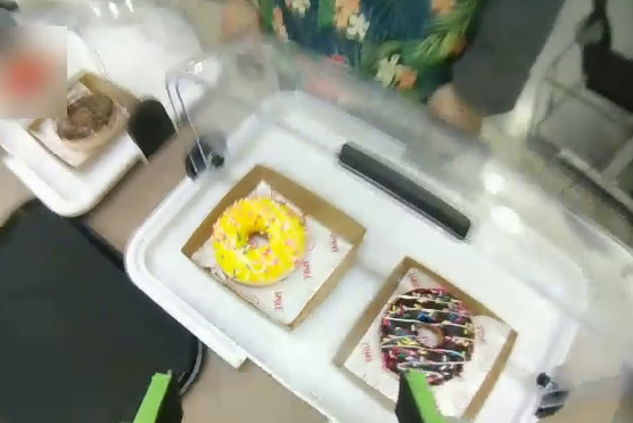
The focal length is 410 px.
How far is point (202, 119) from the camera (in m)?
0.413
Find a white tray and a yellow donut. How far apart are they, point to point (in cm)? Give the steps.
White tray: at (298, 356), depth ≈ 39.0 cm
Yellow donut: at (251, 265), depth ≈ 39.7 cm
Difference in the image plane ≈ 10.0 cm
Depth difference = 39.7 − 39.0 = 0.7 cm
Straight-line distance = √(difference in the image plane² + depth difference²) = √(10.0² + 0.7²) = 10.0 cm
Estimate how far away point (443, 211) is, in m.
0.224
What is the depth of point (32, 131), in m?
0.516
